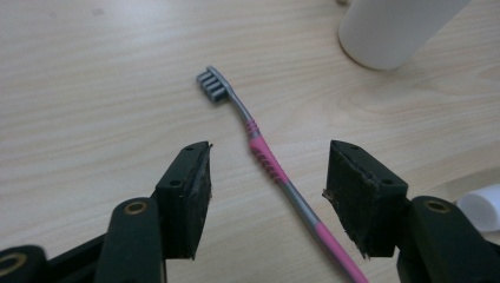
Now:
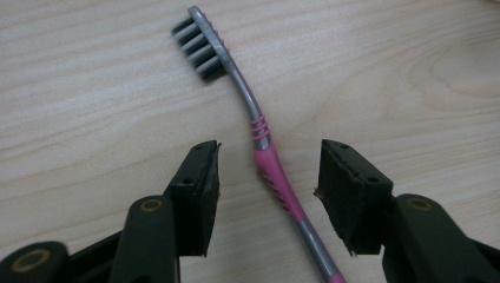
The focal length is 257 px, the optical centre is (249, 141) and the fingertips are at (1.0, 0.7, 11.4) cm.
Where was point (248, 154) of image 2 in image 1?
[244, 147]
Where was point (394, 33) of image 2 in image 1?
[324, 82]
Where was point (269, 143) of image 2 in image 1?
[259, 134]
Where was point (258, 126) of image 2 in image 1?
[250, 125]
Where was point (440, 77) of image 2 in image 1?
[356, 104]
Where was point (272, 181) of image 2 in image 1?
[263, 158]
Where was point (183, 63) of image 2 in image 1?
[201, 96]
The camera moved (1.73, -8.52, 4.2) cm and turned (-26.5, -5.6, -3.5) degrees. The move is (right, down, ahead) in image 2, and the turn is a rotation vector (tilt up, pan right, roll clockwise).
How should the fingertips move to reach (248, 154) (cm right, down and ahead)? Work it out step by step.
Match in image 1: (244, 147)
Lens distortion: small
With the camera's turn undone = (244, 147) rotated by (26.5, 5.6, 3.5) degrees = (274, 21)
Parallax in y = 21 - 154 = -133 px
Pixels from centre = 21 - 141 = -120 px
Depth = (focal length * move down - pixels from centre * move ahead) / parallax = (257 * (-8.52) - (-120) * 4.2) / (-133) = (-2189.64 - (-504)) / (-133) = -1685.64 / (-133) = 12.7 cm
Right of the camera = (x - centre x) * depth / focal length = (248 - 249) * 12.7 / 257 = 0.0 cm
Down from the camera = (y - centre y) * depth / focal length = (154 - 141) * 12.7 / 257 = 0.6 cm
Offset = (right, down, depth) - fingertips = (0.0, 0.6, 12.7) - (1.0, 0.7, 11.4) = (-1.0, -0.1, 1.3) cm
Would the fingertips close on that exact spot? maybe
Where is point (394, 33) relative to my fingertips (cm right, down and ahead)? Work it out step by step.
Match in image 1: (324, 82)
Lens distortion: small
With the camera's turn undone = (324, 82) rotated by (26.5, 5.6, 3.5) degrees = (386, -69)
Parallax in y = -69 - 33 = -102 px
Pixels from centre = -69 - 141 = -210 px
Depth = (focal length * move down - pixels from centre * move ahead) / parallax = (257 * (-8.52) - (-210) * 4.2) / (-102) = (-2189.64 - (-882)) / (-102) = -1307.64 / (-102) = 12.8 cm
Right of the camera = (x - centre x) * depth / focal length = (394 - 249) * 12.8 / 257 = 7.2 cm
Down from the camera = (y - centre y) * depth / focal length = (33 - 141) * 12.8 / 257 = -5.4 cm
Offset = (right, down, depth) - fingertips = (7.2, -5.4, 12.8) - (1.0, 0.7, 11.4) = (6.2, -6.1, 1.4) cm
Would the fingertips close on that exact spot? no
